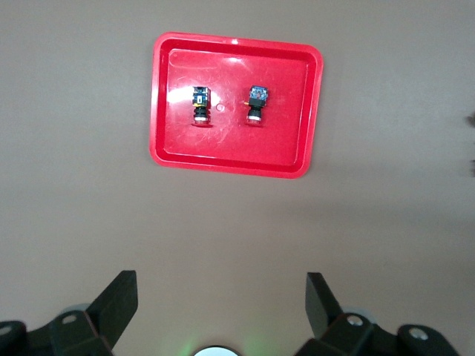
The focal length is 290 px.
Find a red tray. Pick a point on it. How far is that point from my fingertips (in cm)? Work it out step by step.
Where the fingertips would meet: at (221, 289), depth ~ 16.4 cm
Red tray: at (159, 97), depth ~ 58.4 cm
Forward = object depth - fingertip depth = 58.4 - 16.4 = 42.0 cm
Right of the fingertips ~ -15.2 cm
Down from the fingertips ~ -23.3 cm
Straight-line distance = sqrt(forward**2 + right**2 + down**2) = sqrt(42.0**2 + (-15.2)**2 + (-23.3)**2) = 50.4 cm
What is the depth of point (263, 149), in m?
0.620
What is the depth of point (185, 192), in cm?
64.3
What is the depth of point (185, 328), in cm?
70.9
